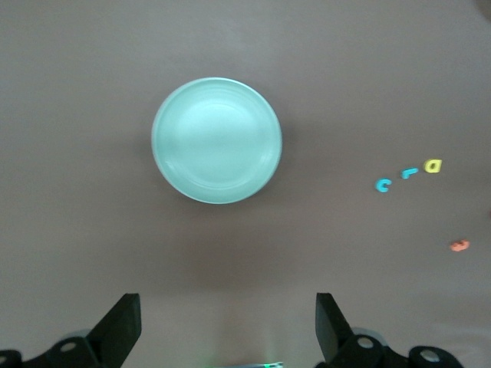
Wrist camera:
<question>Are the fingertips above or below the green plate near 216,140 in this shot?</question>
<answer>The fingertips appear below the green plate near 216,140 in the shot.</answer>
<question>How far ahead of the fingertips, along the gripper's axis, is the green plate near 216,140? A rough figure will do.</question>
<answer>I'd say 32 centimeters.</answer>
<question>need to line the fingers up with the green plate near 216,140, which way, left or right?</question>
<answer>For the green plate near 216,140, it's left.</answer>
